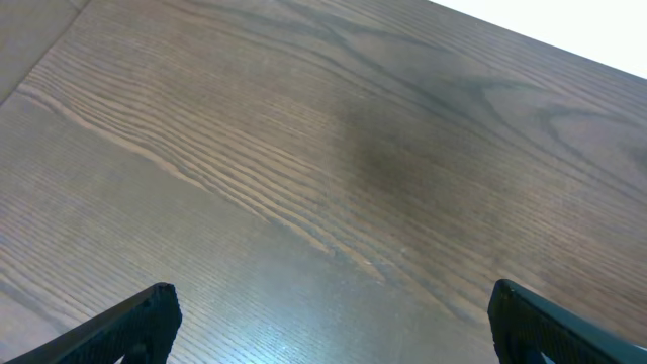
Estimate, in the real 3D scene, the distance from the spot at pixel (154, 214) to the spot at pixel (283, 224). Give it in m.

About 0.147m apart.

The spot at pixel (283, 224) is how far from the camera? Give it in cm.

That's 35.9cm.

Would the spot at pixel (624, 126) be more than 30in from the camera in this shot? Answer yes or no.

no

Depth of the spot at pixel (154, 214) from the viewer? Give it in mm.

366mm or so.

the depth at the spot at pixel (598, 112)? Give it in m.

The depth is 0.388m.

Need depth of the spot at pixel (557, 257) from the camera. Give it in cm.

Estimated at 34.1cm.

